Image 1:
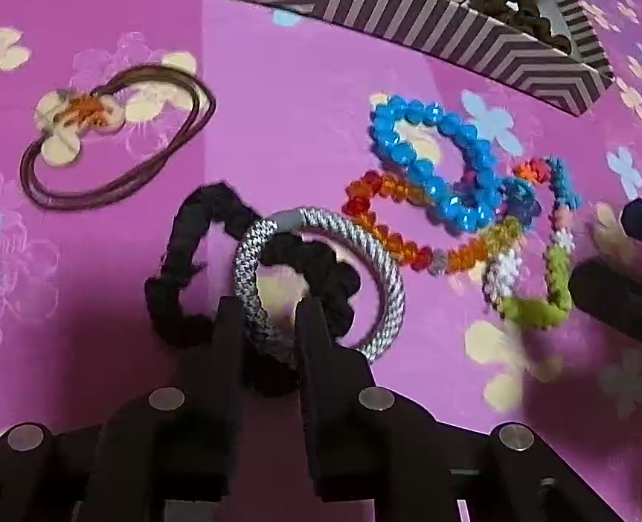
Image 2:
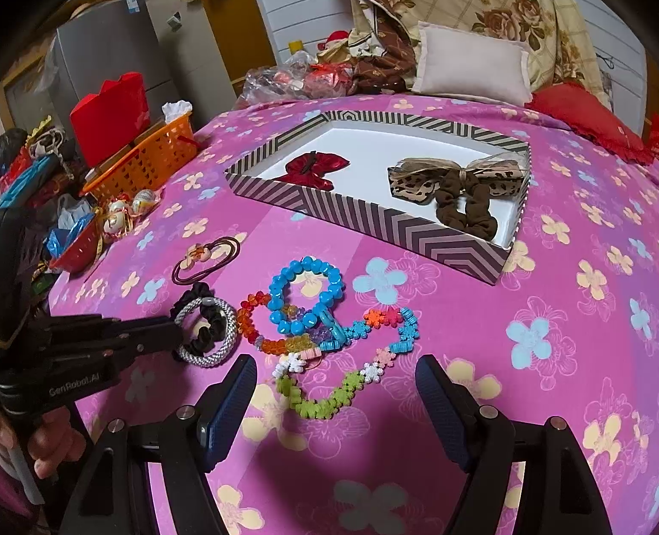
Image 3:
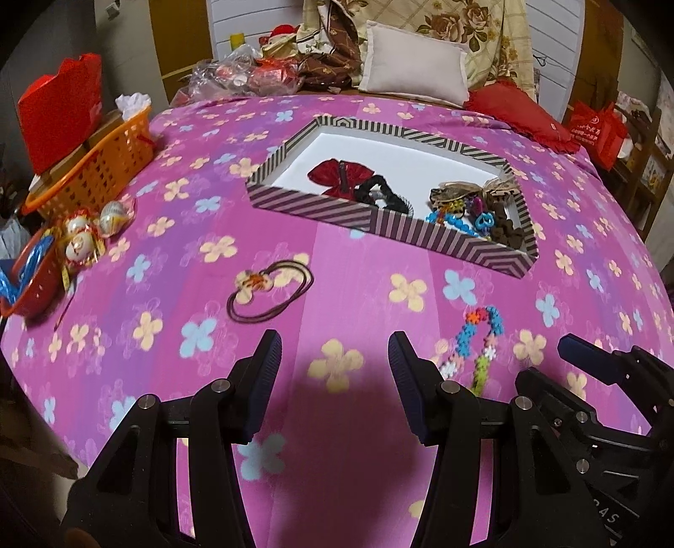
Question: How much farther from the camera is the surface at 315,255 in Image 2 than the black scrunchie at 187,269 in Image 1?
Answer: 7.7 cm.

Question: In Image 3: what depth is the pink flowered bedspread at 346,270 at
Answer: Approximately 24.1 cm.

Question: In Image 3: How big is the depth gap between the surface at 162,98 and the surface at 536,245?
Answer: Approximately 72.0 cm.

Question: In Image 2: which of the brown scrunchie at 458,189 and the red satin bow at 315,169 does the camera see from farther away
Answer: The red satin bow.

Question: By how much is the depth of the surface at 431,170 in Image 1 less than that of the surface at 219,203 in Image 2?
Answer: 16.1 cm.

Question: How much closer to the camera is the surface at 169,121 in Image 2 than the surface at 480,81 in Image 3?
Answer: 23.9 cm.

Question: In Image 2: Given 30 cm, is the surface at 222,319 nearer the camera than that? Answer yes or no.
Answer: Yes.

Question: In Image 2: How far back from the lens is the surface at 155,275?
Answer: Approximately 26.2 cm.

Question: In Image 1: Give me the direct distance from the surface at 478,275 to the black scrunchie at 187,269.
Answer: Approximately 11.2 cm.

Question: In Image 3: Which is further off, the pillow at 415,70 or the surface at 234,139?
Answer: The pillow at 415,70.

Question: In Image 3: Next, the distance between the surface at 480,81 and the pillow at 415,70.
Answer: Approximately 32.0 cm.

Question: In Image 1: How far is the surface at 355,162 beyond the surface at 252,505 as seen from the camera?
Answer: Approximately 5.8 cm.

